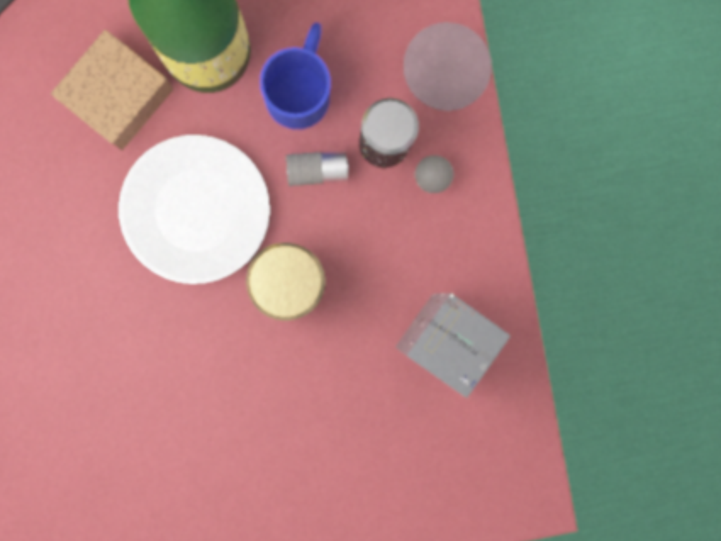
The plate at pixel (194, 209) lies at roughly 1.25 meters from the camera.
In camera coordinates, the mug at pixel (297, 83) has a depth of 1.25 meters.
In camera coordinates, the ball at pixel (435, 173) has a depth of 1.22 meters.
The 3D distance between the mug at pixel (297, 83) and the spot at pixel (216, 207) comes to 0.15 meters.
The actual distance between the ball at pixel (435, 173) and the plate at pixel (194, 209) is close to 0.25 meters.
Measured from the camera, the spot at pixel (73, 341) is 1.25 meters away.
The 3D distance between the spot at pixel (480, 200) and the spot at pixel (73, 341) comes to 0.44 meters.
